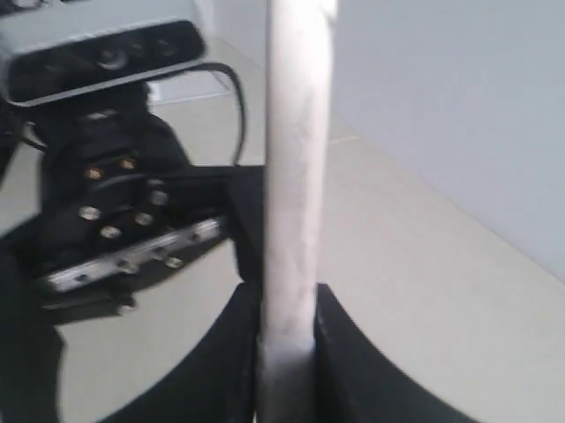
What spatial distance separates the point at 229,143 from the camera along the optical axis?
90.8cm

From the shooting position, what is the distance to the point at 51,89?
157mm

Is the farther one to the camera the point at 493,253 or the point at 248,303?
the point at 493,253

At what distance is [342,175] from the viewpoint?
75.9cm

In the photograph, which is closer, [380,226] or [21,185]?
[380,226]

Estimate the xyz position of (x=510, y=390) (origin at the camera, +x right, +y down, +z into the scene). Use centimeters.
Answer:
(20.9, 17.9, 40.0)

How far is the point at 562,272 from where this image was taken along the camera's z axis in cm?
51.4

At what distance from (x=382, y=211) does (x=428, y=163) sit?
0.124m

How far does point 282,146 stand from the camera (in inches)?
2.97

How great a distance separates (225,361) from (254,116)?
3.165ft

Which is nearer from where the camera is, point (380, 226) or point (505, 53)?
point (505, 53)

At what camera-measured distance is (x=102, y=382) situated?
1.428 feet

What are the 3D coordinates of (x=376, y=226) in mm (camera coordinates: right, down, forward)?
(138, 45, 628)

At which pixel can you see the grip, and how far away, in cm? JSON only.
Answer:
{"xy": [287, 329], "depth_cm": 8.6}

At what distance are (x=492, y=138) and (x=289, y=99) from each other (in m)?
0.571

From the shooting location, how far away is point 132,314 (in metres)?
0.513

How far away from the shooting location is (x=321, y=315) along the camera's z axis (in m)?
0.096

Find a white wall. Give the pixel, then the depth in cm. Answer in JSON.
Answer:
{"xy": [441, 106], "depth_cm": 64.7}

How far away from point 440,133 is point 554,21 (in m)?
0.230
